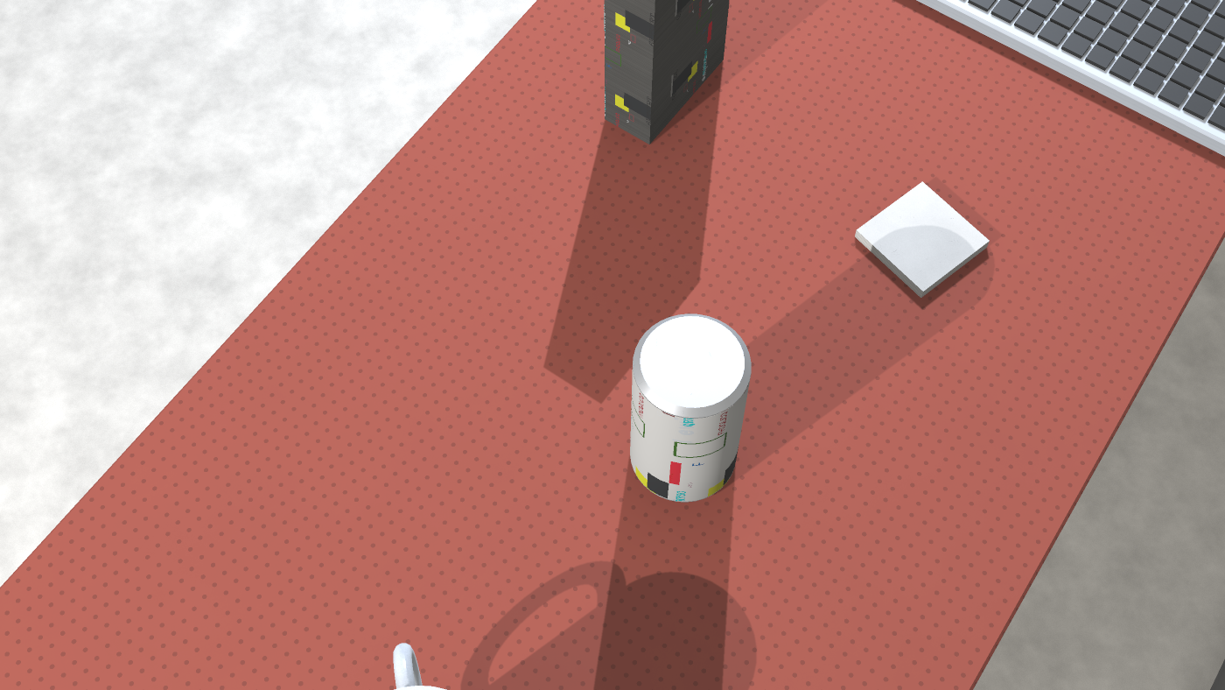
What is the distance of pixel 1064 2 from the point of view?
1100 millimetres

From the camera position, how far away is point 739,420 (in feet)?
2.812

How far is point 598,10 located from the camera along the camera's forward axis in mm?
1117

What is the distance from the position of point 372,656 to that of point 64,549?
0.202m

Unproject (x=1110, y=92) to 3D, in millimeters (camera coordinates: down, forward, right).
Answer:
(-180, 1070, 355)

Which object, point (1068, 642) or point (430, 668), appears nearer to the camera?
point (430, 668)

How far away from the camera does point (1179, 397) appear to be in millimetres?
1705

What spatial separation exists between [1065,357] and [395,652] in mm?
472

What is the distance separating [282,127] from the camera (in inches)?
74.49

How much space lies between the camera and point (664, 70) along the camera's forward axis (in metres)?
1.004

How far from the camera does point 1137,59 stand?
3.521 feet

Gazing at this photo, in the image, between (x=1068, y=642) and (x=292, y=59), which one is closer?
(x=1068, y=642)

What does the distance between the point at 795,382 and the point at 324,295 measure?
1.034ft

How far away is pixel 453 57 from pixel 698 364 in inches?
47.67

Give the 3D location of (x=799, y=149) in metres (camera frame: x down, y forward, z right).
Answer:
(-0.137, 1.054, 0.131)

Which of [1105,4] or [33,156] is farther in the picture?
[33,156]

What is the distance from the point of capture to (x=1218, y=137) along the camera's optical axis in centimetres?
104.3
